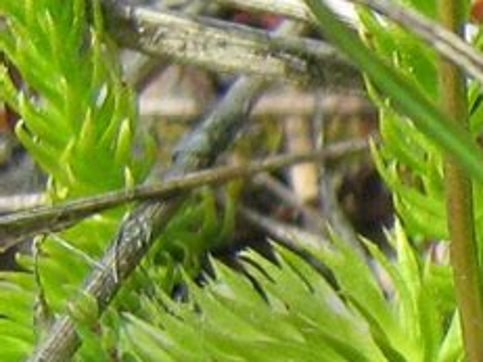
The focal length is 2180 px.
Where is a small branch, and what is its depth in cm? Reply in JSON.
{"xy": [226, 47], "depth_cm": 15.4}
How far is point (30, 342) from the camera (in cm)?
14.2
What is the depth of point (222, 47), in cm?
15.4
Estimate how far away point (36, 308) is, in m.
0.140
